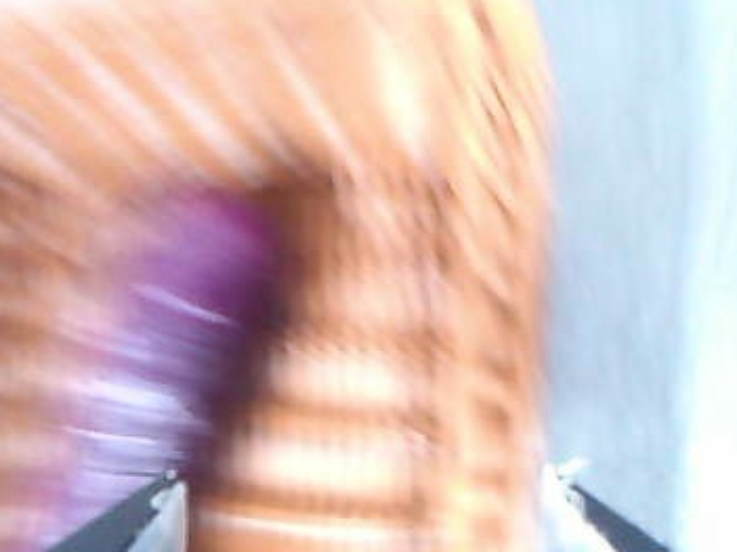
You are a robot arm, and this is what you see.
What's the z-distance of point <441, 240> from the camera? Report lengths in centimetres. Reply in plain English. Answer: From where the picture was taken, point <441, 240> is about 23.6 centimetres away.
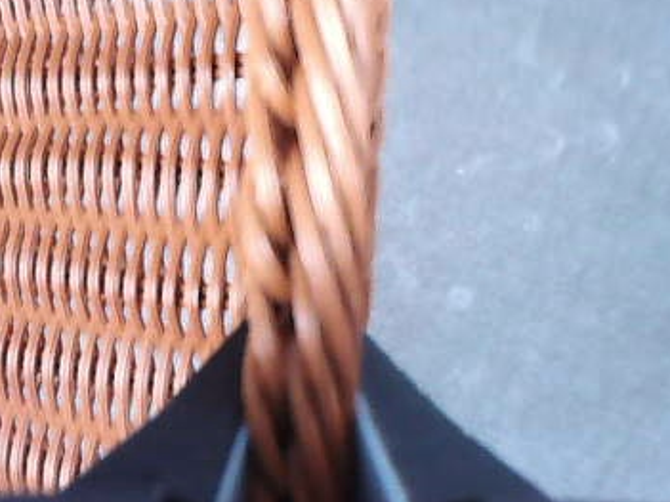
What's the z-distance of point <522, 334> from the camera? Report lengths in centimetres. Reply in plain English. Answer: From where the picture was taken, point <522, 334> is about 38.5 centimetres away.
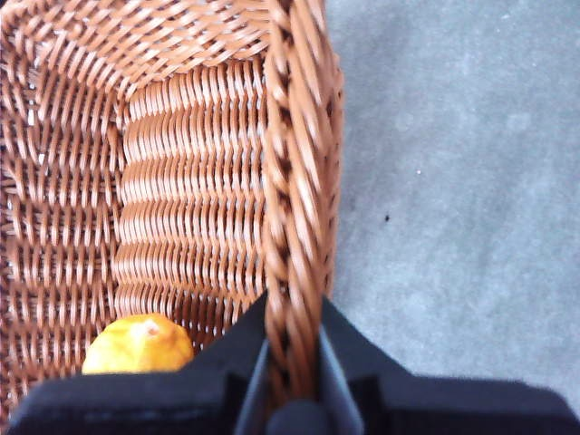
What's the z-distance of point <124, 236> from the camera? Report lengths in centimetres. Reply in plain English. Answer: From where the picture was taken, point <124, 236> is about 23.4 centimetres away.
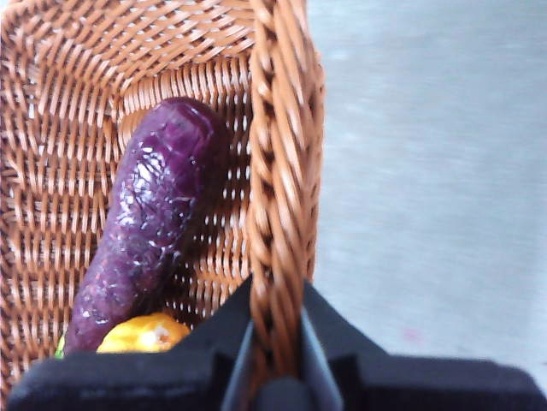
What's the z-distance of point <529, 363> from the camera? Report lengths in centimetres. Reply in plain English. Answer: From where the picture was taken, point <529, 363> is about 26.1 centimetres away.
